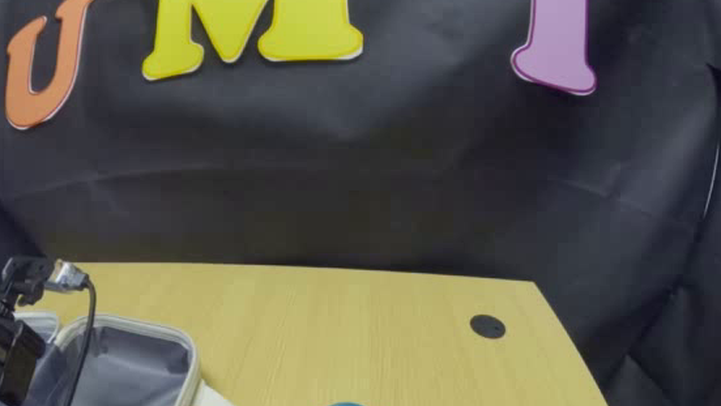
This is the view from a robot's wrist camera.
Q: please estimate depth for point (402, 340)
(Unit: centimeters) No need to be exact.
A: Estimated at 51cm.
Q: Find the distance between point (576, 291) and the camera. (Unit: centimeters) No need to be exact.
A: Estimated at 72cm.
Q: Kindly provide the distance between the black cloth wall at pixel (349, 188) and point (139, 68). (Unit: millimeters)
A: About 423mm.
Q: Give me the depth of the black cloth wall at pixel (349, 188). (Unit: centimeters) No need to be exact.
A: Around 64cm.
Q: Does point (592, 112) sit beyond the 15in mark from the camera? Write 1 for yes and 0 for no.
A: 1
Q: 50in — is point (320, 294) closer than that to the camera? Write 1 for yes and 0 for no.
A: 1
